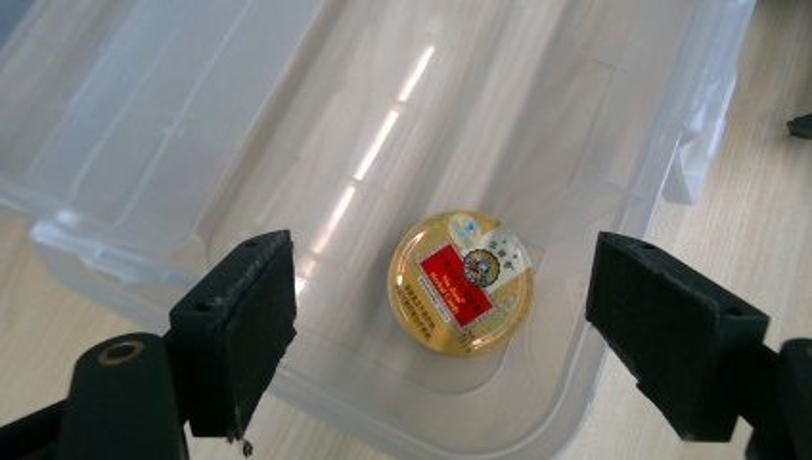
**For my lab report, what is the width of the round gold candy tin? No need to be exact. Tell me briefly.**
The round gold candy tin: about 68 mm.

